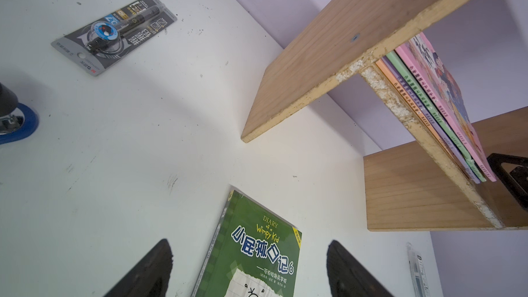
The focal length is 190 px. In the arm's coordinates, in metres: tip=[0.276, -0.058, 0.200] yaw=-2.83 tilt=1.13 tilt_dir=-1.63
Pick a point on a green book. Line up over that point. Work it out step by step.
Green book: pixel (395, 59)
Going straight down, the gripper lands at: (153, 254)
Error right in the image ≈ 0.116 m
Error up in the image ≈ 0.144 m
Image right, in the arm's axes = (cos(yaw), sin(yaw)) = (cos(-2.83), sin(-2.83)) = (-0.952, -0.307)
Image up, in the arm's axes = (-sin(yaw), cos(yaw)) = (0.307, -0.952)
Move = error right * image right + error up * image up = 0.116 * (-0.952, -0.307) + 0.144 * (0.307, -0.952) = (-0.066, -0.173) m
New position = tip + move = (0.276, -0.058) + (-0.066, -0.173) = (0.210, -0.231) m
Length of the move = sqrt((-0.066)^2 + (-0.173)^2) = 0.185 m
Lined up before moving (within 0.02 m)? 0.185 >= 0.02, so no
